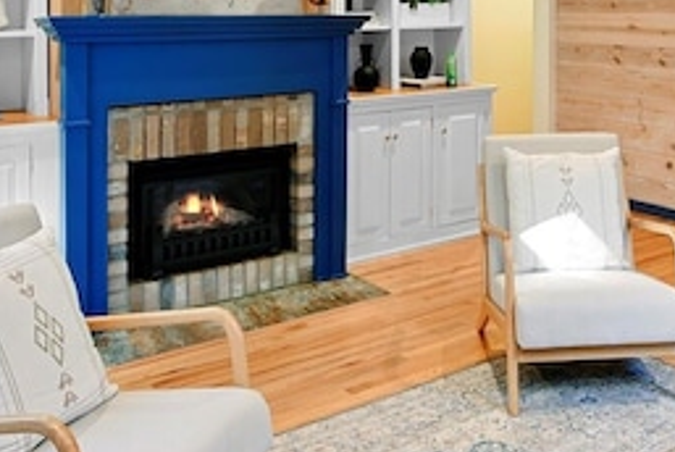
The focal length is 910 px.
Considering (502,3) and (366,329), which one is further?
(502,3)

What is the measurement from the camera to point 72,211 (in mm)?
4106

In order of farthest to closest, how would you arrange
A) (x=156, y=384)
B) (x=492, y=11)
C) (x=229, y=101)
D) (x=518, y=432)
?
1. (x=492, y=11)
2. (x=229, y=101)
3. (x=156, y=384)
4. (x=518, y=432)

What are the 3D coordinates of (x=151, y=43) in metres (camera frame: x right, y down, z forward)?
(-0.82, -0.82, 4.11)

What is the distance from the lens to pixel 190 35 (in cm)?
420

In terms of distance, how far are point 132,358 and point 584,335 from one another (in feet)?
6.00

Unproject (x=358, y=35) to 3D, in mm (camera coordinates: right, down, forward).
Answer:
(133, -1162, 5472)

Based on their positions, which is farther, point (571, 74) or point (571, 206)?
point (571, 74)

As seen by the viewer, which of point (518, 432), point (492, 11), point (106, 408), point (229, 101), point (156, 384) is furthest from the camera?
point (492, 11)

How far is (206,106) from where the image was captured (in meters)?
4.37

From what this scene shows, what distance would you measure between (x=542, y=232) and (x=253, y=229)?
5.59ft

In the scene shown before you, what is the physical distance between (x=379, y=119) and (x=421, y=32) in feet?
3.54

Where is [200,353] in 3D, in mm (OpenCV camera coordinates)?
(-546, 507, 3934)

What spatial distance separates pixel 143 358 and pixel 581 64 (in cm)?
393

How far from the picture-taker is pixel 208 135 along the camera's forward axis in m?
4.41

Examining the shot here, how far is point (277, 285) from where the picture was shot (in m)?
4.74

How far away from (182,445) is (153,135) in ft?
7.52

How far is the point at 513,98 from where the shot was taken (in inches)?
293

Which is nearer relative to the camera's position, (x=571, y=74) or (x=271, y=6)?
(x=271, y=6)

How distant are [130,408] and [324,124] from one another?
101 inches

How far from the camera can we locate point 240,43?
14.4 ft

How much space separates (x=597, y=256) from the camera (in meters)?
3.49

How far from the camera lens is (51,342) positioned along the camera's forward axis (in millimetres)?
2307
